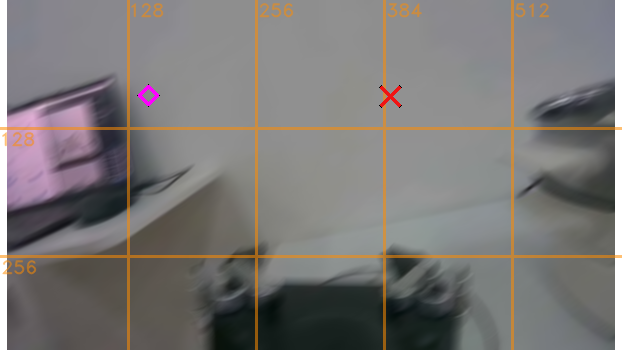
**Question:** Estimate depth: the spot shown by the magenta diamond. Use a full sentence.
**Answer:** The distance from the camera to the spot shown by the magenta diamond is 69.8 cm.

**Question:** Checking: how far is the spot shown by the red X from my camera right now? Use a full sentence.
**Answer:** In camera coordinates, the spot shown by the red X has a depth of 61.6 cm.

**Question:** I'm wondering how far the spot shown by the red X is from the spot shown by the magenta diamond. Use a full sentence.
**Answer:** The Euclidean distance from the spot shown by the magenta diamond to the spot shown by the red X measures 53.0 cm.

